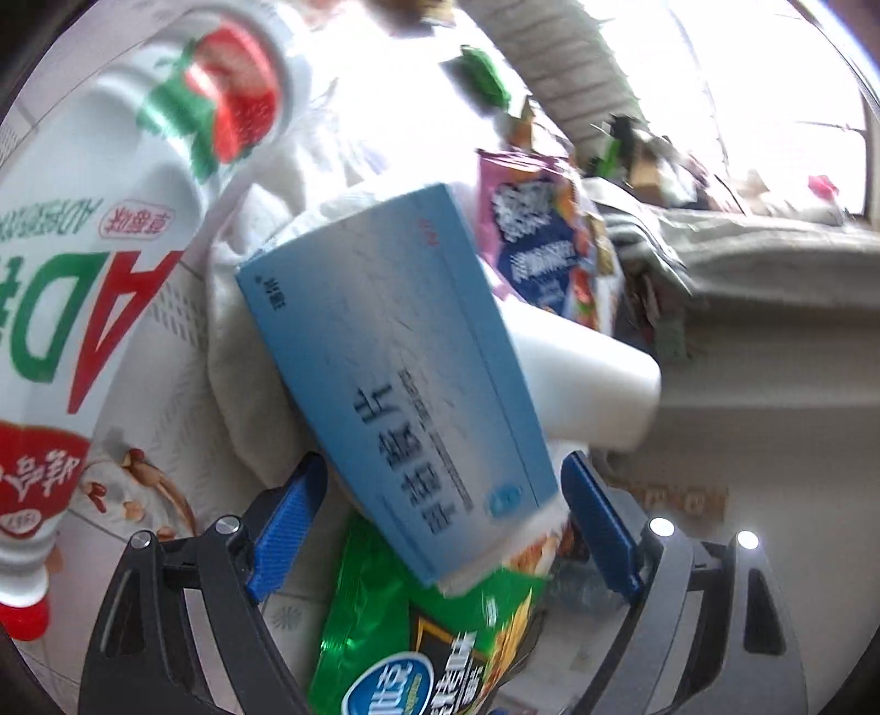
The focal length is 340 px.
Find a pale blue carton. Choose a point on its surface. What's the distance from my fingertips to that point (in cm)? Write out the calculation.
Where the fingertips would meet: pixel (439, 458), depth ≈ 13.1 cm
Pale blue carton: pixel (380, 324), depth ≈ 9.6 cm
Ahead = object depth - fingertip depth = 9.6 - 13.1 = -3.5 cm
Right of the fingertips ≈ -1.7 cm
Down from the fingertips ≈ -4.8 cm
Straight-line distance = √(ahead² + right² + down²) = √((-3.5)² + (-1.7)² + (-4.8)²) = 6.2 cm
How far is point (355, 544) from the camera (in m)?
0.134
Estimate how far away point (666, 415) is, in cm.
115.7
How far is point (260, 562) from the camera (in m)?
0.062
